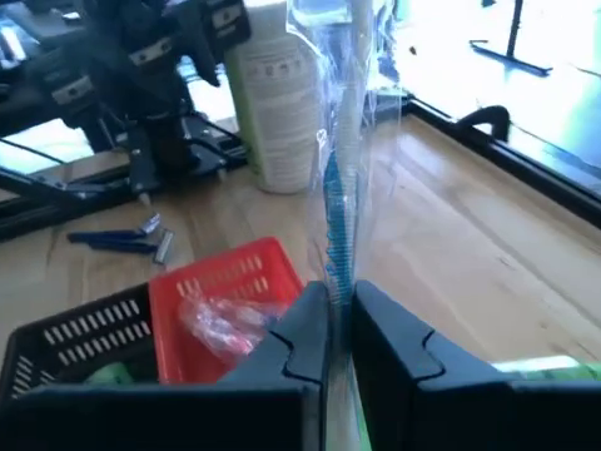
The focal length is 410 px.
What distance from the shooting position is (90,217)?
52.9 centimetres

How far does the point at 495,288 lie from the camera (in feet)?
1.16

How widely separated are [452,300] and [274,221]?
21.3cm

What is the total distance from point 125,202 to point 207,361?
30.8 cm

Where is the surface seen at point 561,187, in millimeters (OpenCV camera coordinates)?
(277, -40, 424)

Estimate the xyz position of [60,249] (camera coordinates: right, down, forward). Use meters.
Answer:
(-0.286, 0.029, 0.482)

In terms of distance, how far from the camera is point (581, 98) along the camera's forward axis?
2.35 meters

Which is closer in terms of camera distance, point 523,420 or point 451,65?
point 523,420

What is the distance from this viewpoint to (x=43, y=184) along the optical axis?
0.50m

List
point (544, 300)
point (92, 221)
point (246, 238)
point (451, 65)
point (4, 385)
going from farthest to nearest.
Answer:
1. point (451, 65)
2. point (92, 221)
3. point (246, 238)
4. point (544, 300)
5. point (4, 385)

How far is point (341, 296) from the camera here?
0.09m

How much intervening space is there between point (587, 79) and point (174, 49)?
3.01 m

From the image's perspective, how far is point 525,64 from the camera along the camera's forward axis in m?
2.81

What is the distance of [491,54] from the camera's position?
3.04 meters

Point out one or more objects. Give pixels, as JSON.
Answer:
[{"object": "clear-wrapped blue toothbrush", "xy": [337, 149]}]

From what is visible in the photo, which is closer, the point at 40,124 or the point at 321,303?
the point at 321,303

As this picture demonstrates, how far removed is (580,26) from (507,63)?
91.9 cm

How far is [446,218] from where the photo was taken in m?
0.43
